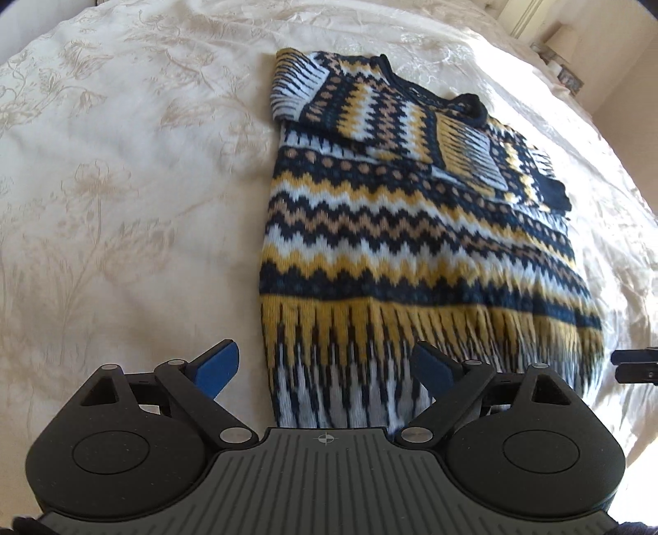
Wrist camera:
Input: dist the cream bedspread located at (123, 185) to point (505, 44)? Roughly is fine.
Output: about 144 cm
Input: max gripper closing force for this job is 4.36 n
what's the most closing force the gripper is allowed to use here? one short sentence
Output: the gripper can close with at most 4.36 n of force.
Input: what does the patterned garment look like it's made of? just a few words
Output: knitted yarn
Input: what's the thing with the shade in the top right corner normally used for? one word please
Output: lighting
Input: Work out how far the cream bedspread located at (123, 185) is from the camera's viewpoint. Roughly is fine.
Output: about 19 cm
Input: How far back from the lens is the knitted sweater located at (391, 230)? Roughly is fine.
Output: about 23 cm
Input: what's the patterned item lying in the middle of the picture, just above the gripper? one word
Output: sweater
